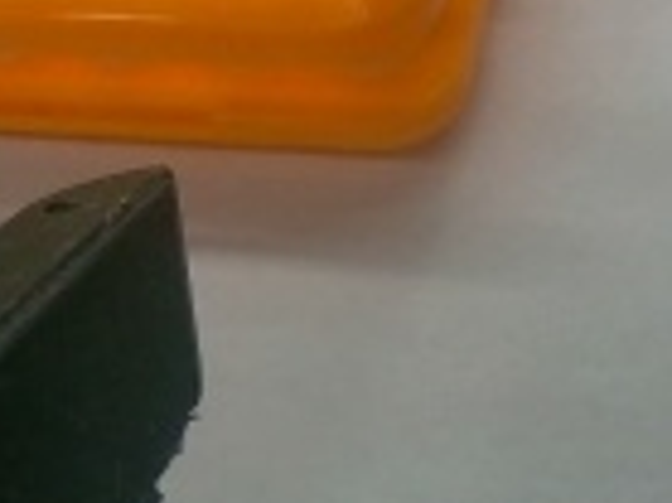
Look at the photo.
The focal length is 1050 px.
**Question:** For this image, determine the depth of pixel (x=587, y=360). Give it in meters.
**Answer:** 0.164 m

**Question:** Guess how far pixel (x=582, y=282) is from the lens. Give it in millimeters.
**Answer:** 173 mm

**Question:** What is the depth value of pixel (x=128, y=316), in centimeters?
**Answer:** 8.8 cm

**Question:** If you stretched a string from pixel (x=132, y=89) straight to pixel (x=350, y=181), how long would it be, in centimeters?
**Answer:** 4.0 cm

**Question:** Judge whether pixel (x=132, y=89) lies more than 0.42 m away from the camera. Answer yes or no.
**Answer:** no

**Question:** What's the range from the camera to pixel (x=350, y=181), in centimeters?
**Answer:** 19.7 cm

